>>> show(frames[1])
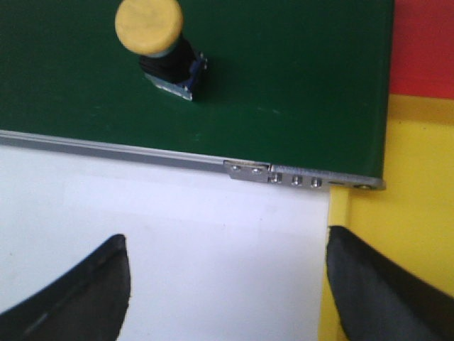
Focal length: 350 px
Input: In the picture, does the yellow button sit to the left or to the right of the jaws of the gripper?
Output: left
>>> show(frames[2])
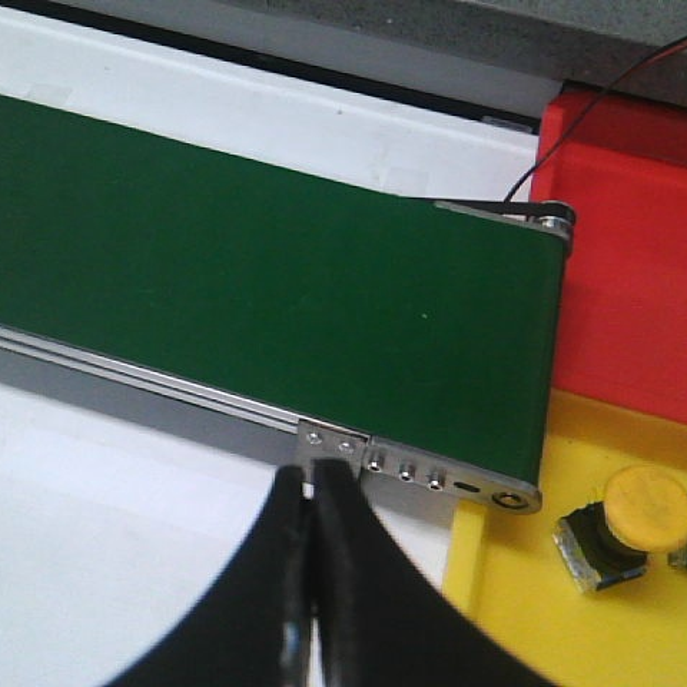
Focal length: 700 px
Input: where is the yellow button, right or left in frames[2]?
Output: right
